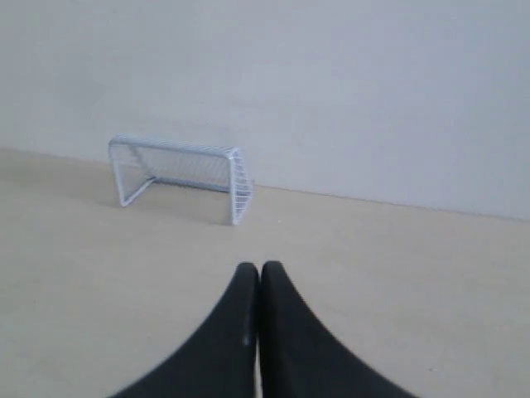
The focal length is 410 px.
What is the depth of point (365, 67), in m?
0.56
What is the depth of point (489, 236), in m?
0.59
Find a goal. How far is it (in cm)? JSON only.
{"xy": [142, 162], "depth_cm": 72.2}
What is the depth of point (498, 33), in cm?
49.5
